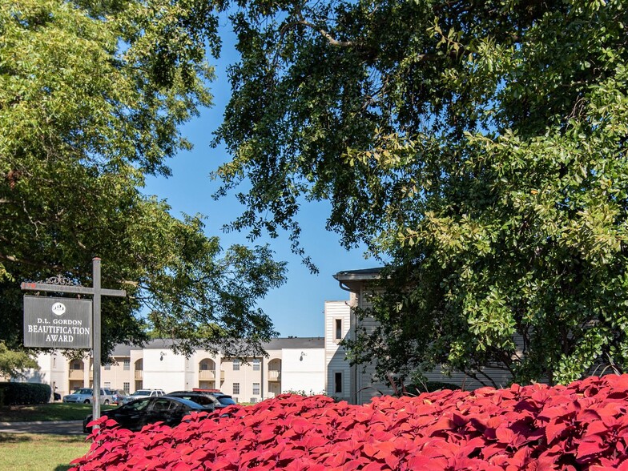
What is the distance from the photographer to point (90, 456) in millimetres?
4603

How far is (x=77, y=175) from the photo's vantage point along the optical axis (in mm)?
13698

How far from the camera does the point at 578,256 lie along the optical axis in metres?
7.90

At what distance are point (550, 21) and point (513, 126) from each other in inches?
57.7

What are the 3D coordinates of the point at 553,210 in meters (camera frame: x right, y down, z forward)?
(2.63, -0.28, 7.17)

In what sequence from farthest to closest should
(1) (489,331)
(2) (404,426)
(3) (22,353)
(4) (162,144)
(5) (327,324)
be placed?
(3) (22,353)
(5) (327,324)
(4) (162,144)
(1) (489,331)
(2) (404,426)

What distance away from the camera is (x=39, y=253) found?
15957mm

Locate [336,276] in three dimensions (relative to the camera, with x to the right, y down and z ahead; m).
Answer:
(0.78, 1.41, 22.41)

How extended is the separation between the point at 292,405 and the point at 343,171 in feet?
20.5

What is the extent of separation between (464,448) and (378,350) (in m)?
12.0

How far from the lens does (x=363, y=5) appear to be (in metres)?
10.9

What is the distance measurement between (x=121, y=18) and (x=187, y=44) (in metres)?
4.44

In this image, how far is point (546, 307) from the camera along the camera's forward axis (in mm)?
7928

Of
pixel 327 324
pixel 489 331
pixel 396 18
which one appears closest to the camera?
pixel 489 331

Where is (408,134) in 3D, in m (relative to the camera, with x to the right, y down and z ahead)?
(1.65, -1.75, 11.39)

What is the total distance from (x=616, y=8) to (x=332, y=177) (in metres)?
4.86

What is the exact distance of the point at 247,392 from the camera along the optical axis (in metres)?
70.7

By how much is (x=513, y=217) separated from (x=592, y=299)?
4.20 feet

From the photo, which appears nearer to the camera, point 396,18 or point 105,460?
point 105,460

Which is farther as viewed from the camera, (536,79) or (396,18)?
(396,18)

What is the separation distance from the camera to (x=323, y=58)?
11.4 meters

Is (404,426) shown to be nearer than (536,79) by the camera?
Yes

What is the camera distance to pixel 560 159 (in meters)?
7.35
